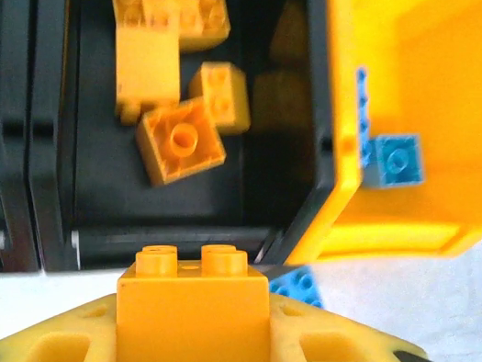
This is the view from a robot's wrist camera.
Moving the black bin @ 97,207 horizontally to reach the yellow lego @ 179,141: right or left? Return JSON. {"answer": "right"}
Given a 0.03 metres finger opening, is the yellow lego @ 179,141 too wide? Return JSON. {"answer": true}
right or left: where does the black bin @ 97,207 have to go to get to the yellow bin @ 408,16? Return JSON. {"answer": "right"}
